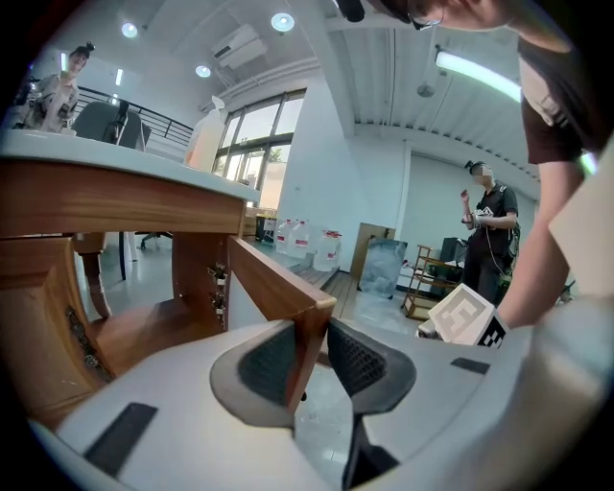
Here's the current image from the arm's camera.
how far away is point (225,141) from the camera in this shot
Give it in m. Roughly 4.006 m.
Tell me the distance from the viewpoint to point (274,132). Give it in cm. Estimated at 327.2 cm.
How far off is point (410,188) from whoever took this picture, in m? About 2.137 m.
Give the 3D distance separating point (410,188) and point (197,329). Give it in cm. Estimated: 302.0 cm.
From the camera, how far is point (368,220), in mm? 2334 mm.
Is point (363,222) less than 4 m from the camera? yes
